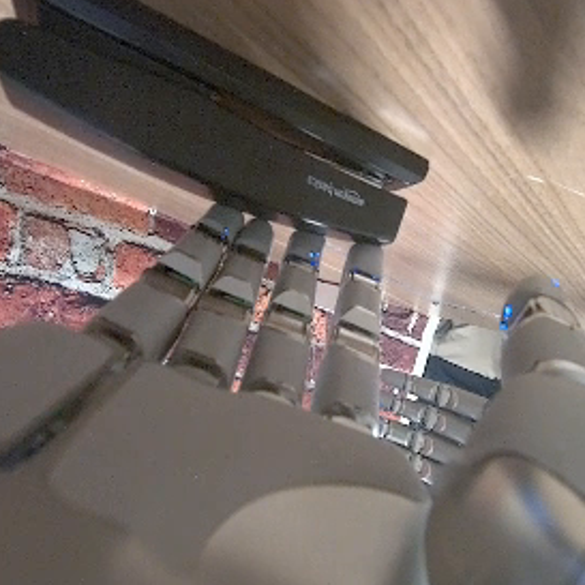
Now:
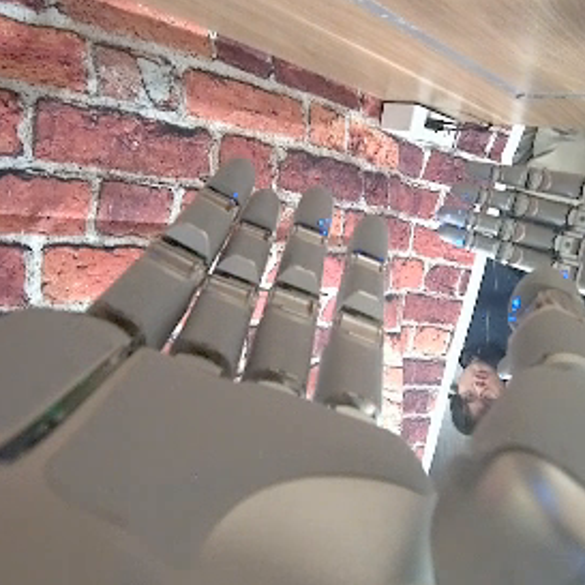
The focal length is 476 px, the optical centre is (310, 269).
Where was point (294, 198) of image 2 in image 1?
hidden
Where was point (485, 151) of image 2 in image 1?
[407, 329]
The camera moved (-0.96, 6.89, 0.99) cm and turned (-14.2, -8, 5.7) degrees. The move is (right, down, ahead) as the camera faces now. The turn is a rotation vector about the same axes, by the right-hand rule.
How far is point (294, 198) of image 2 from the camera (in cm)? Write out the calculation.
Same point in image 1: hidden, so can't triangulate
Depth ≈ 71.6 cm
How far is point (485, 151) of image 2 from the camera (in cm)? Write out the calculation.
Same point in image 1: (407, 329)
Lens distortion: small, but non-square pixels can throw off triangulation
Depth ≈ 104.6 cm
